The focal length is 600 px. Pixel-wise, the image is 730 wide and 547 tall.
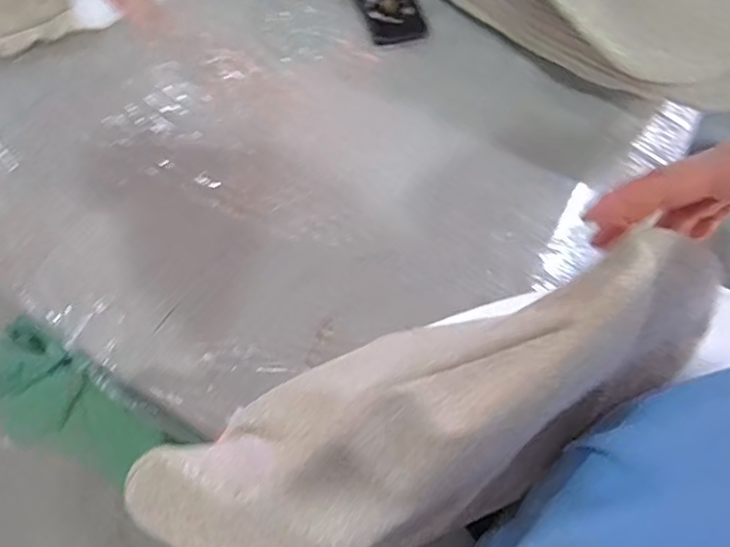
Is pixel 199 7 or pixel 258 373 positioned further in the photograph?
pixel 199 7

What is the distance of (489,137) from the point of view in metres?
0.767

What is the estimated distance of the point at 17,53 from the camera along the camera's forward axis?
27.60 inches

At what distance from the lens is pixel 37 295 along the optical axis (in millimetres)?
613

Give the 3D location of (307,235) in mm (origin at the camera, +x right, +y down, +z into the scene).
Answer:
(-68, -45, 682)

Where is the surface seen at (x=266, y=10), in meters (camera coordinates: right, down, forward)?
(-0.137, -0.362, 0.797)

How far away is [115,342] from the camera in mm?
606

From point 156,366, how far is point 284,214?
21.7 centimetres

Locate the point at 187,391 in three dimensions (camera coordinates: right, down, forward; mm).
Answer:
(-182, 119, 605)

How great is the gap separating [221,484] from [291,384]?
0.632ft

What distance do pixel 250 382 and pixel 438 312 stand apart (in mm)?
215

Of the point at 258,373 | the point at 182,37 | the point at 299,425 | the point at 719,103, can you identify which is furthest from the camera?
the point at 182,37

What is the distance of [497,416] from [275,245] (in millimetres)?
379

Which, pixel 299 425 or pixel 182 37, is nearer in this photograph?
pixel 299 425

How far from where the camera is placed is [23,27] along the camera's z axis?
2.250ft

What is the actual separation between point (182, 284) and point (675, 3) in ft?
1.972

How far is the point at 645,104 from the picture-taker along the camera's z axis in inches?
31.15

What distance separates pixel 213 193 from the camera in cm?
67.8

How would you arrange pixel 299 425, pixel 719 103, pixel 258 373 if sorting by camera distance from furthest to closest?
pixel 719 103
pixel 258 373
pixel 299 425

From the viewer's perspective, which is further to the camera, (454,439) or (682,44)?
(682,44)

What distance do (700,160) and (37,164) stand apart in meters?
0.643

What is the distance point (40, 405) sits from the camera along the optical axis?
0.727 m

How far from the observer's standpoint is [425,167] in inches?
29.09
